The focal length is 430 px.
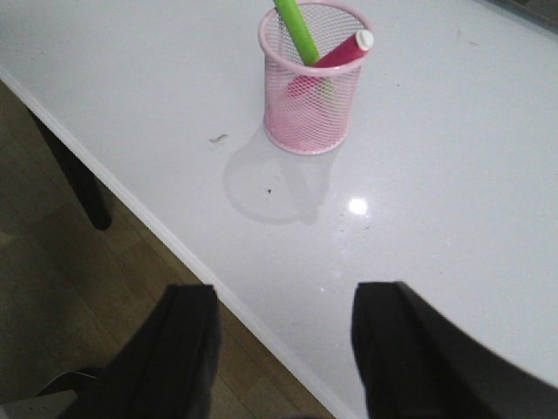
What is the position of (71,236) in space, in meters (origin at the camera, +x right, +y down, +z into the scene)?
(-0.582, 0.105, 1.233)

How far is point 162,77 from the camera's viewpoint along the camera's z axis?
0.445 metres

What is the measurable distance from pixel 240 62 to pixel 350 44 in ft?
0.583

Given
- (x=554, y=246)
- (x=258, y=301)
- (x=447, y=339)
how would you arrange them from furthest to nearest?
(x=554, y=246) → (x=258, y=301) → (x=447, y=339)

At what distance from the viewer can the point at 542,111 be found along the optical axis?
430mm

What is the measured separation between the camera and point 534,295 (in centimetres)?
32.6

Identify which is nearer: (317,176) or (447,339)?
(447,339)

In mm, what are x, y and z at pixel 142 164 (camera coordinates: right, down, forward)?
(-119, -31, 384)

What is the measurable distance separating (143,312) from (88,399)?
111.8 cm

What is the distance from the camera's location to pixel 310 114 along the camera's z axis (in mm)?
351

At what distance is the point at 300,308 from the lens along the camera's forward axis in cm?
31.6

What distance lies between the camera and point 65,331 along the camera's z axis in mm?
1089

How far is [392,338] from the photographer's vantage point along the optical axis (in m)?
0.091

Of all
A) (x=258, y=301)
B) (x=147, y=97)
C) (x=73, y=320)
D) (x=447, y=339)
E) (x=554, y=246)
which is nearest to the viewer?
(x=447, y=339)

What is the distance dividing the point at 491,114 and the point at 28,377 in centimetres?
112.2

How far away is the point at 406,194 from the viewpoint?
37.3 cm

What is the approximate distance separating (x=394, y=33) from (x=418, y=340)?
470 millimetres

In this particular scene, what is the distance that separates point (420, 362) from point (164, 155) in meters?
0.340

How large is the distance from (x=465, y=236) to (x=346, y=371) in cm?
14.9

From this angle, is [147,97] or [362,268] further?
[147,97]

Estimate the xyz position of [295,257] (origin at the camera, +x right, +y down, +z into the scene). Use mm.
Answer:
(15, 45, 338)

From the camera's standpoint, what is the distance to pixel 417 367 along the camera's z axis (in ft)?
0.271

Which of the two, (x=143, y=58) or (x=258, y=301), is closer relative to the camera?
(x=258, y=301)
